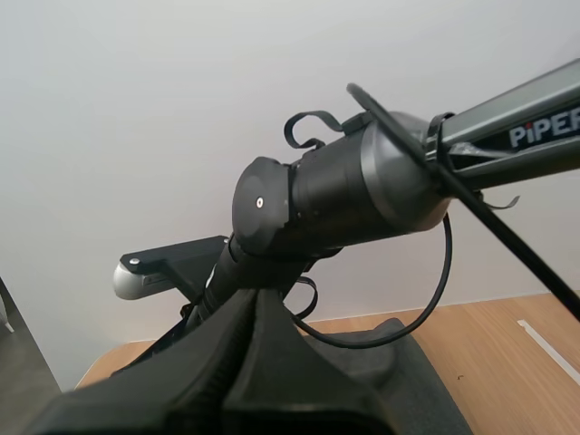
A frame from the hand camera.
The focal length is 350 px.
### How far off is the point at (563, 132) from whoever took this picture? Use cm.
13.4 cm

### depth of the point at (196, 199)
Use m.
0.502 m

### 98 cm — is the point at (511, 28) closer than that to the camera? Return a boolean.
true

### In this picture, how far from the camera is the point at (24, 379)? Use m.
1.519 m

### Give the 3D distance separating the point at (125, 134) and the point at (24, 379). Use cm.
163.8 cm

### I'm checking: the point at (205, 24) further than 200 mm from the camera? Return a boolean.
true

